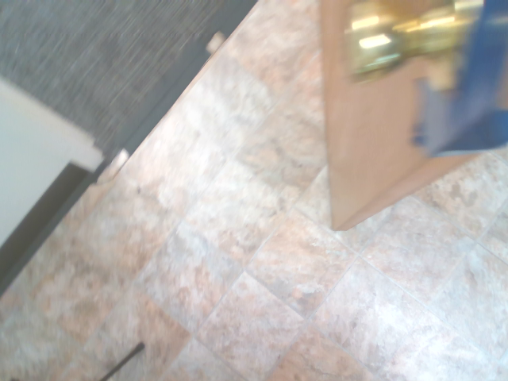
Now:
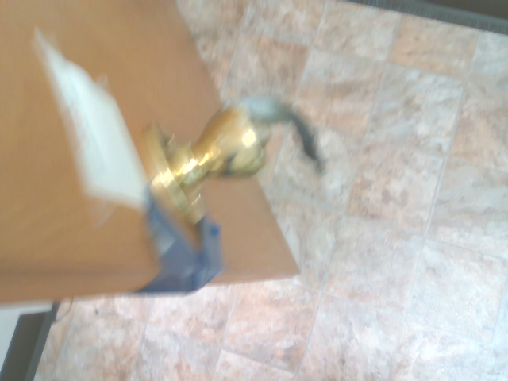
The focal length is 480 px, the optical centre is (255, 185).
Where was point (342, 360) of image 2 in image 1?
[354, 323]
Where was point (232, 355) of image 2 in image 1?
[252, 279]
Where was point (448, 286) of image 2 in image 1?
[480, 295]
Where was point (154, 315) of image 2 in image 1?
[192, 215]
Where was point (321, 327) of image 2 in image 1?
[346, 286]
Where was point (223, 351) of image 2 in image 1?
[245, 272]
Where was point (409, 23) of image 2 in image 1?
out of view
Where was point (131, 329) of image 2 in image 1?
[165, 219]
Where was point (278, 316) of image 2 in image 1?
[308, 261]
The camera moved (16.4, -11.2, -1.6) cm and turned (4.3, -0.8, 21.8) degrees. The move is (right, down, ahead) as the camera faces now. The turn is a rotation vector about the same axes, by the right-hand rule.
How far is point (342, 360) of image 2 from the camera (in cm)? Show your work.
Same point in image 1: (354, 323)
Lens distortion: small
Corrected for the turn = (354, 323) rotated by (-4.3, 0.8, -21.8) degrees = (415, 313)
Disparity in x = 415 − 342 = 73 px
Pixels from centre = 415 − 255 = 160 px
Depth = (focal length × move right − pixels from centre × move ahead) ÷ disparity = (480 × 16.4 − 160 × (-1.6)) ÷ 73 = (7872 − (-256)) ÷ 73 = 8128 ÷ 73 = 111.3 cm
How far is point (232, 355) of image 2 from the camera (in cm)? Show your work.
Same point in image 1: (252, 279)
Lens distortion: small
Corrected for the turn = (252, 279) rotated by (-4.3, 0.8, -21.8) degrees = (301, 309)
Disparity in x = 301 − 232 = 69 px
Pixels from centre = 301 − 255 = 46 px
Depth = (focal length × move right − pixels from centre × move ahead) ÷ disparity = (480 × 16.4 − 46 × (-1.6)) ÷ 69 = (7872 − (-73.6)) ÷ 69 = 7945.6 ÷ 69 = 115.2 cm
